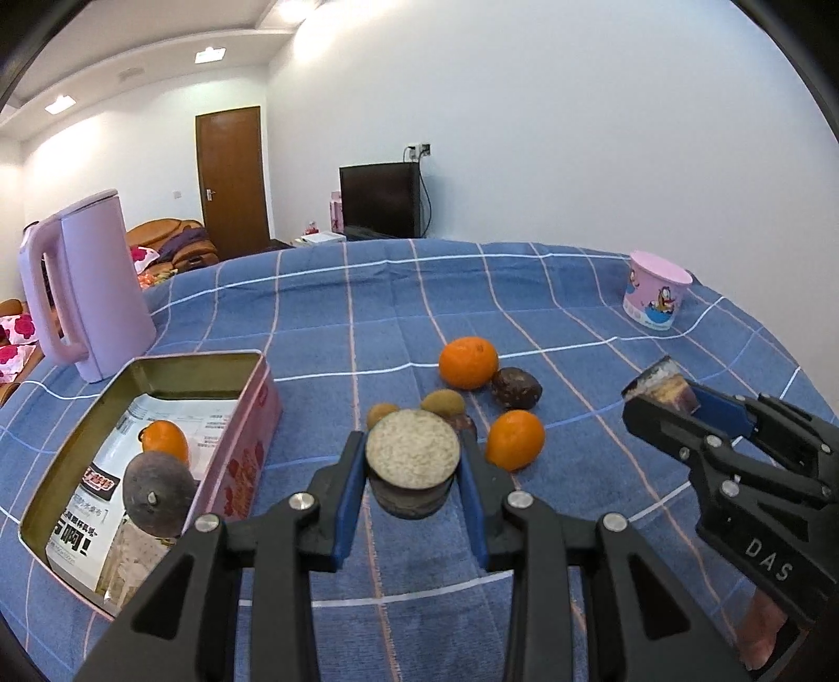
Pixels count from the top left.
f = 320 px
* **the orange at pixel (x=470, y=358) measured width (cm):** 4.6
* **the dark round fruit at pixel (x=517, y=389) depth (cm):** 22.1
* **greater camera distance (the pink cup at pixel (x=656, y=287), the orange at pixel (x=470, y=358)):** pink cup
